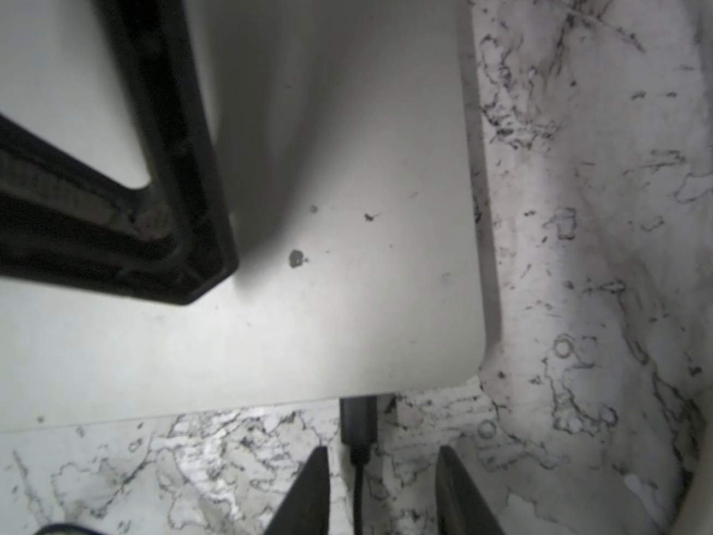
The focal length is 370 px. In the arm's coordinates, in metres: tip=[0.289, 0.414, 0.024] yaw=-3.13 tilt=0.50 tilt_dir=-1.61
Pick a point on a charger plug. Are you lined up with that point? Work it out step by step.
Charger plug: at (358, 421)
Spot straight below the gripper: (386, 449)
Offset right in the image ≈ -0.008 m
Offset up in the image ≈ 0.012 m
Image right, in the arm's axes = (cos(yaw), sin(yaw)) = (cos(-3.13), sin(-3.13)) = (-1.000, -0.012)
Image up, in the arm's axes = (-sin(yaw), cos(yaw)) = (0.012, -1.000)
Move = offset right * image right + offset up * image up = -0.008 * (-1.000, -0.012) + 0.012 * (0.012, -1.000) = (0.008, -0.012) m
New position = tip + move = (0.289, 0.414) + (0.008, -0.012) = (0.297, 0.402) m
Length of the move = sqrt(0.008^2 + (-0.012)^2) = 0.014 m
Lined up (within 0.02 m)? 0.014 < 0.02, so yes
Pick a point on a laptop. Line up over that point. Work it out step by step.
Laptop: at (327, 297)
Spot straight below the gripper: (386, 449)
Offset right in the image ≈ -0.016 m
Offset up in the image ≈ 0.043 m
Image right, in the arm's axes = (cos(yaw), sin(yaw)) = (cos(-3.13), sin(-3.13)) = (-1.000, -0.012)
Image up, in the arm's axes = (-sin(yaw), cos(yaw)) = (0.012, -1.000)
Move = offset right * image right + offset up * image up = -0.016 * (-1.000, -0.012) + 0.043 * (0.012, -1.000) = (0.017, -0.043) m
New position = tip + move = (0.289, 0.414) + (0.017, -0.043) = (0.306, 0.371) m
Length of the move = sqrt(0.017^2 + (-0.043)^2) = 0.046 m
Lined up before moving (within 0.02 m)? 0.046 >= 0.02, so no
